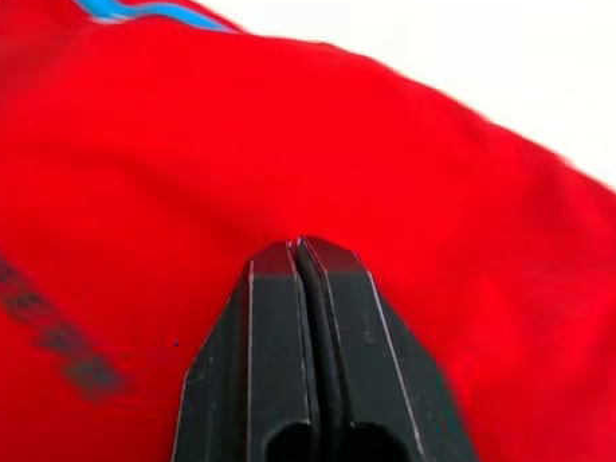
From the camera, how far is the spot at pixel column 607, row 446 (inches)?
3.3 inches
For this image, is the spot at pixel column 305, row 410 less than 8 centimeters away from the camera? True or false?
True
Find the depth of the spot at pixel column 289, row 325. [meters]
0.065 meters
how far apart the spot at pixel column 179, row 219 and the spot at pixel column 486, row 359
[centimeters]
6.3 centimeters
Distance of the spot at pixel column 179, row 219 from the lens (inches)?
4.2 inches
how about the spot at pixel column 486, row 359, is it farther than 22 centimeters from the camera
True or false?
False
